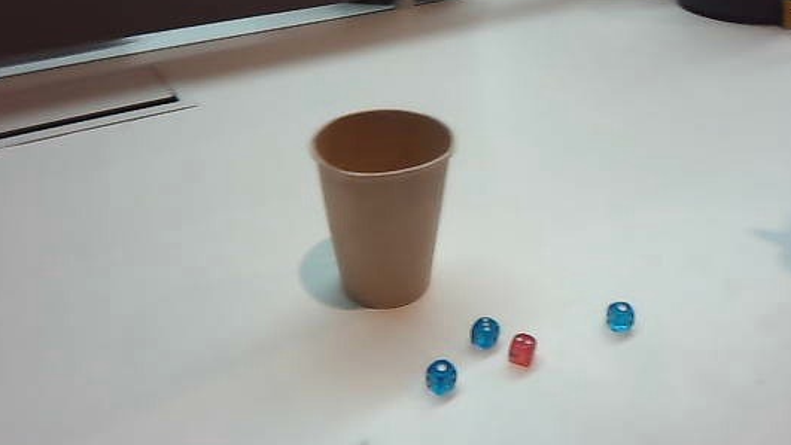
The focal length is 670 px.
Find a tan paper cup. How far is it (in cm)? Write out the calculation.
Position in the image: (382, 158)
Edges: (382, 110), (382, 307)
Size in pixels = 307 - 110 = 197 px
True size ≈ 11.0 cm
Distance from the camera = focal length * true size / size in pixels = 670 * 11.0 / 197 = 37.4 cm
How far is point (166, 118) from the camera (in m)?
0.578
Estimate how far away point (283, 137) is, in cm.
55.2
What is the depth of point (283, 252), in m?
0.424
